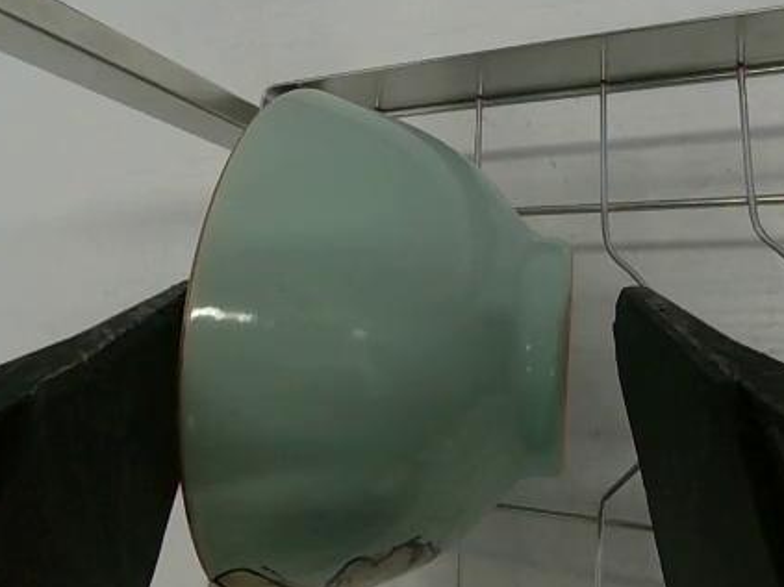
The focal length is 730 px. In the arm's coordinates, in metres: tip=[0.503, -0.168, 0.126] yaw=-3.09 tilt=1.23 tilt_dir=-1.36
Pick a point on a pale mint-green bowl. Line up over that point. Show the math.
Pale mint-green bowl: pixel (369, 362)
Going straight down, the gripper lands at: (412, 301)
Gap right in the picture ≈ 0.005 m, ignoring height (the point only appears left of the landing spot because of the viewpoint)
Gap up in the picture ≈ -0.014 m
Picture right, in the arm's axes = (cos(yaw), sin(yaw)) = (cos(-3.09), sin(-3.09)) = (-0.999, -0.052)
Picture up, in the arm's axes = (-sin(yaw), cos(yaw)) = (0.052, -0.999)
Move = gap right × picture right + gap up × picture up = 0.005 × (-0.999, -0.052) + (-0.014) × (0.052, -0.999) = (-0.006, 0.014) m
Target = tip + move = (0.503, -0.168) + (-0.006, 0.014) = (0.497, -0.154) m
Length of the move = √((-0.006)² + 0.014²) = 0.015 m
Lined up before moving (within 0.02 m)? 0.015 < 0.02, so yes
